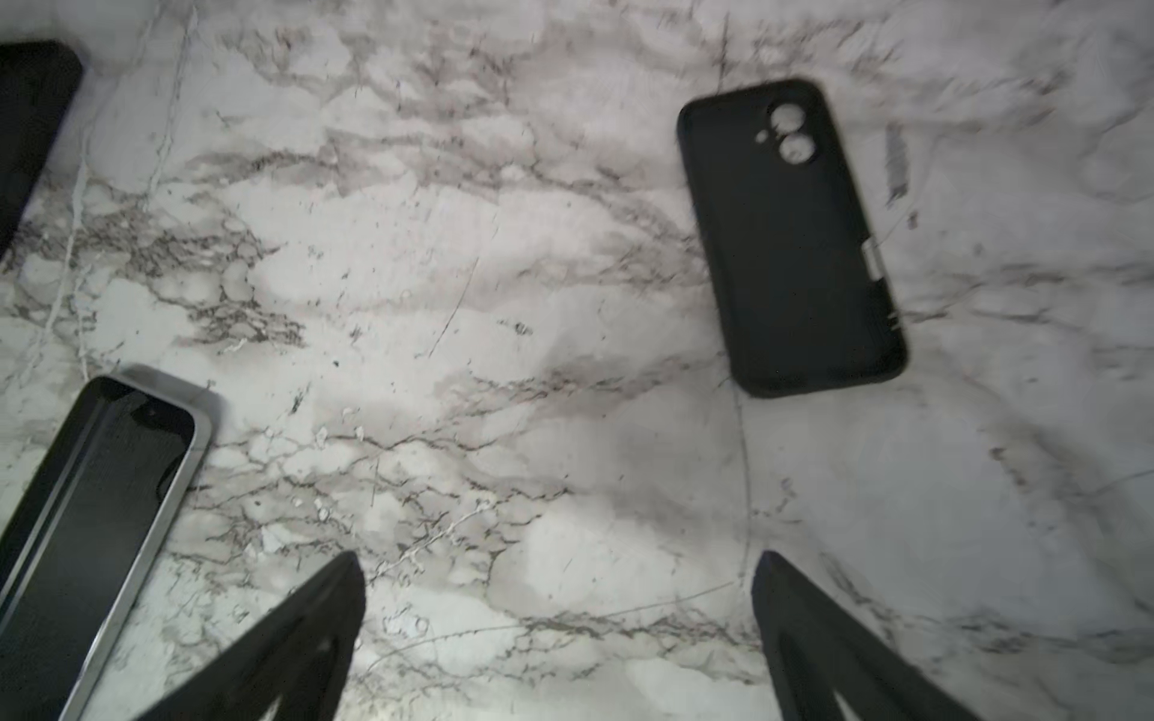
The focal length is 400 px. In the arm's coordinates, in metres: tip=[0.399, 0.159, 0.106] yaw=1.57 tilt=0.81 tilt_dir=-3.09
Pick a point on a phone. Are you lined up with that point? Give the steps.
Phone: pixel (811, 328)
Spot straight below the gripper: (567, 541)
Offset right in the image ≈ 0.114 m
Offset up in the image ≈ 0.085 m
Image right, in the arm's axes = (cos(yaw), sin(yaw)) = (cos(1.57), sin(1.57)) = (0.001, 1.000)
Image up, in the arm's axes = (-sin(yaw), cos(yaw)) = (-1.000, 0.001)
Move = offset right · image right + offset up · image up = 0.114 · (0.001, 1.000) + 0.085 · (-1.000, 0.001) = (-0.085, 0.114) m
New position = tip + move = (0.399, 0.159) + (-0.085, 0.114) = (0.314, 0.273) m
Distance to move = √((-0.085)² + 0.114²) = 0.142 m
Lined up (within 0.02 m)? 0.142 ≥ 0.02, so no
